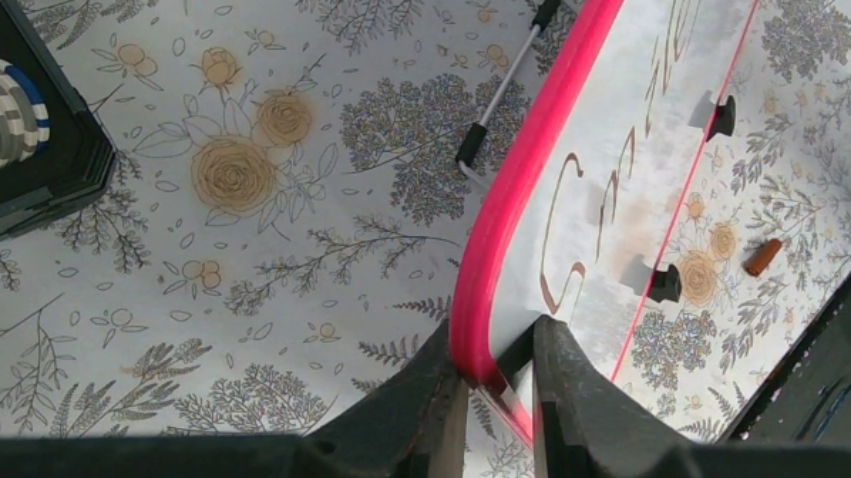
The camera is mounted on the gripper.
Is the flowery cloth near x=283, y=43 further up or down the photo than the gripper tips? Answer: In the photo, the flowery cloth near x=283, y=43 appears further up.
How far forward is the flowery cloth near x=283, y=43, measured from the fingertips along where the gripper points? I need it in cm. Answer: Something like 21.7 cm.
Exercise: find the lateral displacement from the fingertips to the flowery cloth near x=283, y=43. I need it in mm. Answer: 123 mm left, approximately.
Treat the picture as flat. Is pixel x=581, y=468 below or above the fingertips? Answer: In the picture, pixel x=581, y=468 is below the fingertips.
